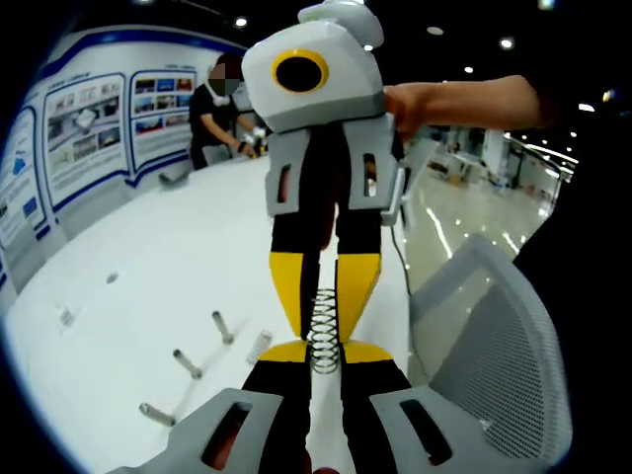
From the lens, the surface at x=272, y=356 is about 3.2in away.
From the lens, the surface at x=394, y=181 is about 3.9in away.
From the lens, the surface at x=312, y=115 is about 4.1in away.
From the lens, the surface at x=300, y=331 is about 4.1in away.
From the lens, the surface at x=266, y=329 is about 10.5in away.
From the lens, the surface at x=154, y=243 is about 16.7in away.
